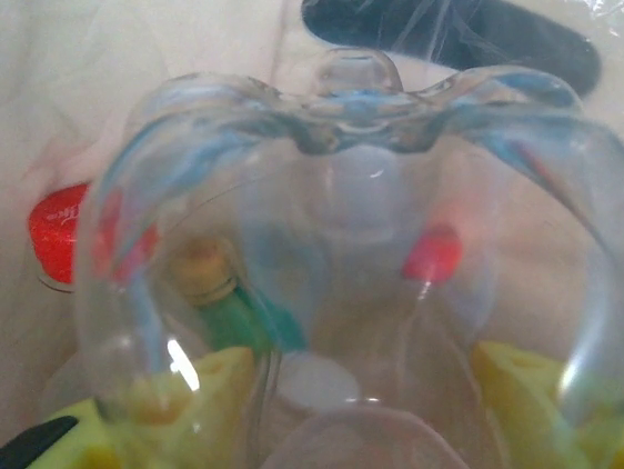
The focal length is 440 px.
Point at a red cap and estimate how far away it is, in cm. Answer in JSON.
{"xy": [61, 236], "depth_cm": 11.4}
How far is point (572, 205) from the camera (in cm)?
12.3
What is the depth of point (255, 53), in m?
0.116
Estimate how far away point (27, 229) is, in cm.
11.9
